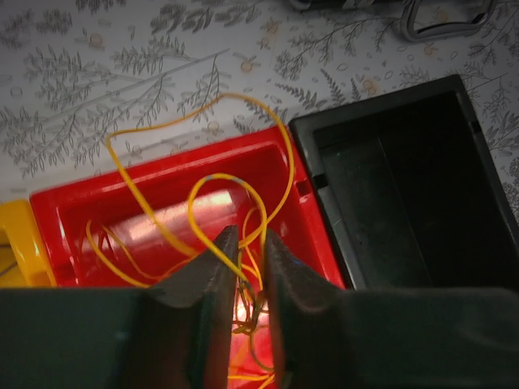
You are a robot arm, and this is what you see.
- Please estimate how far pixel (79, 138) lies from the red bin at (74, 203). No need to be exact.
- Best guess: 4 inches.
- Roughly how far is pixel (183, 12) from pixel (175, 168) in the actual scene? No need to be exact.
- I'd say 6 inches.
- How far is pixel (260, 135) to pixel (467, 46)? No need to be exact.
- About 11 inches apart.
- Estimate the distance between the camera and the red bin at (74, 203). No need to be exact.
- Estimated at 5 inches.
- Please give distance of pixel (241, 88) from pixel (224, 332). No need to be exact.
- About 7 inches, straight-line.
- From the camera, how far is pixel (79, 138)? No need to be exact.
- The camera is 8 inches from pixel (79, 138).
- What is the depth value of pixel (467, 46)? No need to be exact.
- Its depth is about 12 inches.
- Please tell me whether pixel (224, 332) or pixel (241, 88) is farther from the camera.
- My answer is pixel (241, 88).
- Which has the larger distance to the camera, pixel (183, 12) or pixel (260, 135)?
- That's pixel (183, 12).
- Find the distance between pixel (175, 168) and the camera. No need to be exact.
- Around 6 inches.
